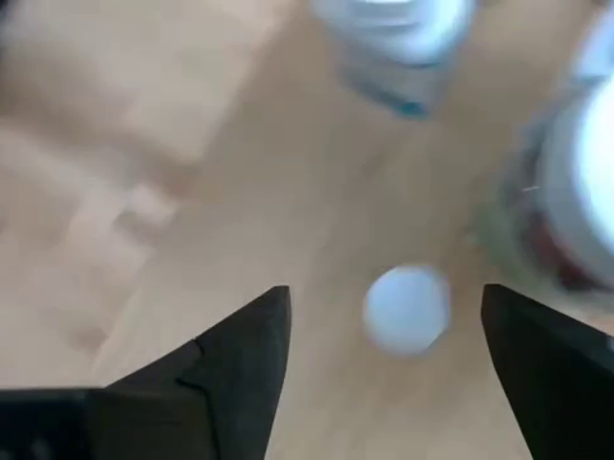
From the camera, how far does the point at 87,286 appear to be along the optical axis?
0.390 metres

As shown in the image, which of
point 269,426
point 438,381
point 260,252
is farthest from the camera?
point 260,252

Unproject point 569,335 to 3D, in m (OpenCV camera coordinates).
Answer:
(0.048, 0.019, 0.070)

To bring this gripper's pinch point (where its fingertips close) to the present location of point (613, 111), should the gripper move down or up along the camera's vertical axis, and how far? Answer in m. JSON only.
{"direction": "up", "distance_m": 0.040}

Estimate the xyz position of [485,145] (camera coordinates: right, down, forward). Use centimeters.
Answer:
(8.2, -3.9, 18.2)

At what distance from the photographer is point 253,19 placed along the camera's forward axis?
37.6 cm

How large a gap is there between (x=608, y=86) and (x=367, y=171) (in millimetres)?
126

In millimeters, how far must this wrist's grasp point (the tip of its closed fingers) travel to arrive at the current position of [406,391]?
94

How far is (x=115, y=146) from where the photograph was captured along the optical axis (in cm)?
39.6

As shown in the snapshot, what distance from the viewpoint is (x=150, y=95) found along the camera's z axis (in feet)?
1.290

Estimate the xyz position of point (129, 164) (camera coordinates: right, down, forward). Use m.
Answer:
(-0.158, -0.059, 0.391)

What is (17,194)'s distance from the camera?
1.362 ft

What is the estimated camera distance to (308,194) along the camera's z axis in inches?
7.85

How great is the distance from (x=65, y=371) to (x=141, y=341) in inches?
9.02

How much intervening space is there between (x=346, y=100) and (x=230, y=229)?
3.30 inches

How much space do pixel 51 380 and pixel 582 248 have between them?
1.435ft

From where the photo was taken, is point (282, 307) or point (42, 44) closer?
point (282, 307)

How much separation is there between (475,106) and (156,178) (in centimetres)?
29.0

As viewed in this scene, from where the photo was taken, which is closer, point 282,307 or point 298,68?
point 282,307

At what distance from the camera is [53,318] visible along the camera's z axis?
0.394 meters

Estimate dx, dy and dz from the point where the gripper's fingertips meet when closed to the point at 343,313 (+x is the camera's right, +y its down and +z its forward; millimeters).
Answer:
(-6, 20, 83)

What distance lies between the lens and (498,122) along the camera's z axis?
0.181 metres

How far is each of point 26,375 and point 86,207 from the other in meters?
0.158

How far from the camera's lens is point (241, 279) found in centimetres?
20.3

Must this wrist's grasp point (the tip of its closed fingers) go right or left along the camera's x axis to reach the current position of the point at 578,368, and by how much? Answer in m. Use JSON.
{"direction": "right", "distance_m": 0.021}

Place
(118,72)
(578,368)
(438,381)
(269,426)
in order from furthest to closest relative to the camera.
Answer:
(118,72), (438,381), (269,426), (578,368)

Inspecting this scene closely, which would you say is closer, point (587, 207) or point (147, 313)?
point (587, 207)
